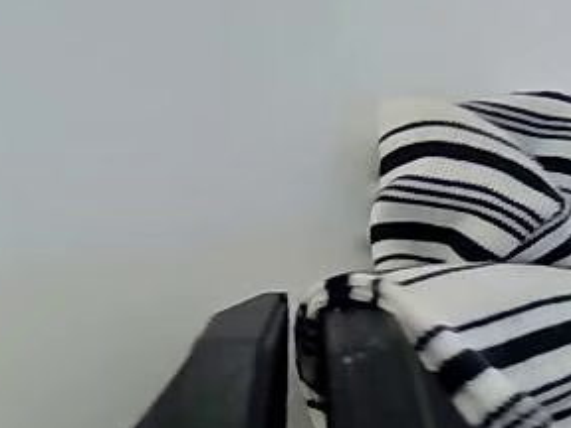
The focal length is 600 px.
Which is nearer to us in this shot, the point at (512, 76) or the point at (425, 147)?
The point at (425, 147).

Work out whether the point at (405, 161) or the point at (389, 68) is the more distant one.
The point at (389, 68).

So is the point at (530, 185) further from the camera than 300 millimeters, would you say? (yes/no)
No.

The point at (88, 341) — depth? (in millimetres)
~96 millimeters.

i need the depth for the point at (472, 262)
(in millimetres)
~124 millimeters.

